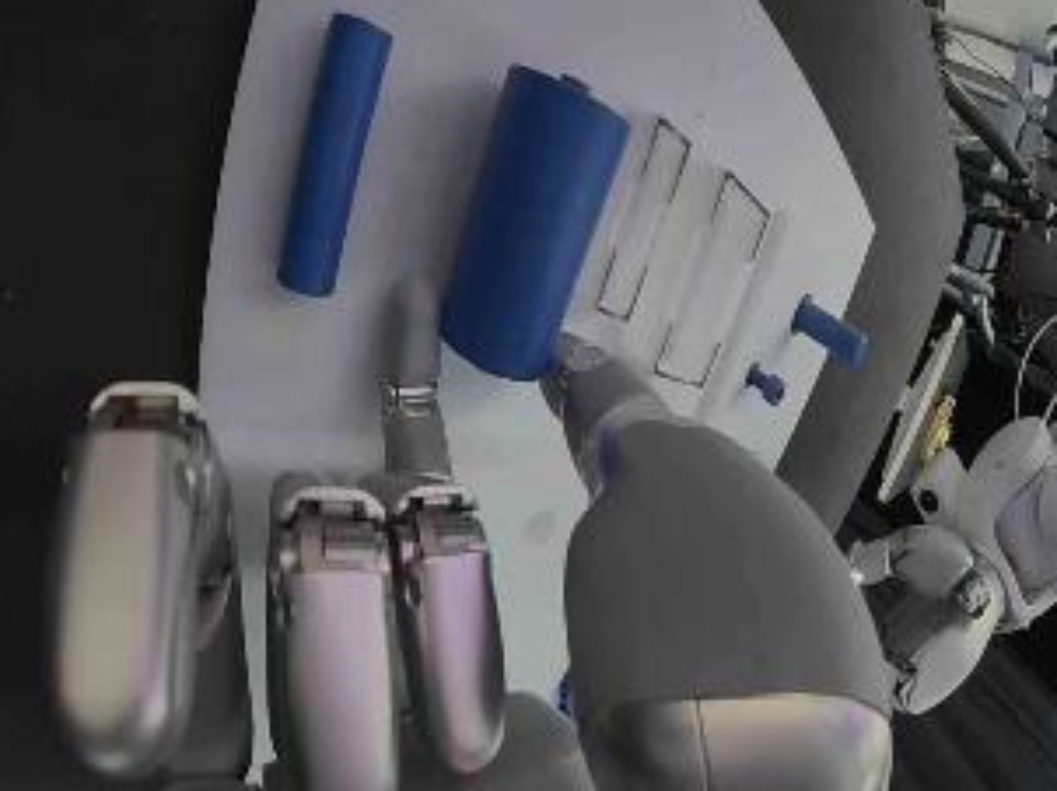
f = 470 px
**Question:** I'm curious how wide the thick cylinder seen at 526,215 is.
**Answer:** 1.2 inches

**Question:** dist the thick cylinder seen at 526,215 to the rod seen at 334,152?
**Answer:** 1.8 inches

